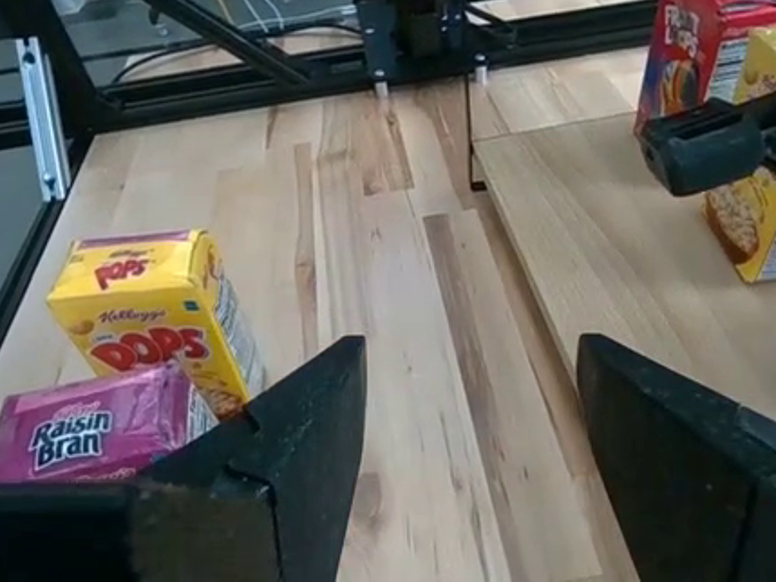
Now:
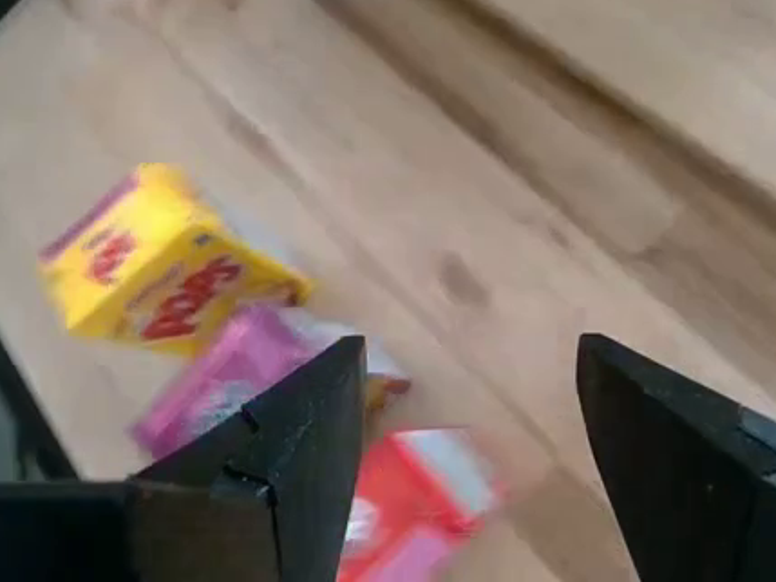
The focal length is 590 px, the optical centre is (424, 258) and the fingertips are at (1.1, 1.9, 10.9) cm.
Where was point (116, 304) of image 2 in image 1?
[95, 307]
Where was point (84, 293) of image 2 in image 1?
[81, 282]
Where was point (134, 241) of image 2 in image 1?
[145, 270]
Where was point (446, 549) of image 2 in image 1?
out of view
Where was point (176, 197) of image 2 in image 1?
[199, 263]
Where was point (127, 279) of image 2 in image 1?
[116, 292]
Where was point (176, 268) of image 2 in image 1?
[157, 313]
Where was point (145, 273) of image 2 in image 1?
[131, 298]
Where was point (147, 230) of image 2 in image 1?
[160, 269]
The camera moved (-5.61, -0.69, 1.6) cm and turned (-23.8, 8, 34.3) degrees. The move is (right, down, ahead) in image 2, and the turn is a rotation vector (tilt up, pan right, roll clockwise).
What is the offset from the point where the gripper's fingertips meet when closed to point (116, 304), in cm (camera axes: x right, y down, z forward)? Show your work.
In image 1: (95, 307)
Lens distortion: small
With the camera's turn undone = (95, 307) rotated by (23.8, -8, -34.3) degrees = (9, 285)
Shift in x = 9 - 116 = -107 px
Pixels from centre = 9 - 424 = -415 px
Depth = (focal length · move right - pixels from centre · move ahead) / shift = (590 · (-5.61) - (-415) · 1.6) / (-107) = (-3309.9 - (-664)) / (-107) = -2645.9 / (-107) = 24.7 cm
Right of the camera = (x - centre x) · depth / focal length = (116 - 424) · 24.7 / 590 = -12.9 cm
Down from the camera = (y - centre y) · depth / focal length = (304 - 258) · 24.7 / 590 = 1.9 cm
Offset = (right, down, depth) - fingertips = (-12.9, 1.9, 24.7) - (1.1, 1.9, 10.9) = (-14.0, 0.0, 13.8) cm
Is that point where the fingertips would close? no
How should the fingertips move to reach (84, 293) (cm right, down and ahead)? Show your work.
In image 1: (81, 282)
Lens distortion: small
With the camera's turn undone = (81, 282) rotated by (23.8, -8, -34.3) degrees = (-26, 274)
Shift in x = -26 - 84 = -110 px
Pixels from centre = -26 - 424 = -450 px
Depth = (focal length · move right - pixels from centre · move ahead) / shift = (590 · (-5.61) - (-450) · 1.6) / (-110) = (-3309.9 - (-720)) / (-110) = -2589.9 / (-110) = 23.5 cm
Right of the camera ≈ -13.7 cm
Down from the camera ≈ 1.4 cm
Offset = (right, down, depth) - fingertips = (-13.7, 1.4, 23.5) - (1.1, 1.9, 10.9) = (-14.8, -0.5, 12.6) cm
Is that point where the fingertips would close? no
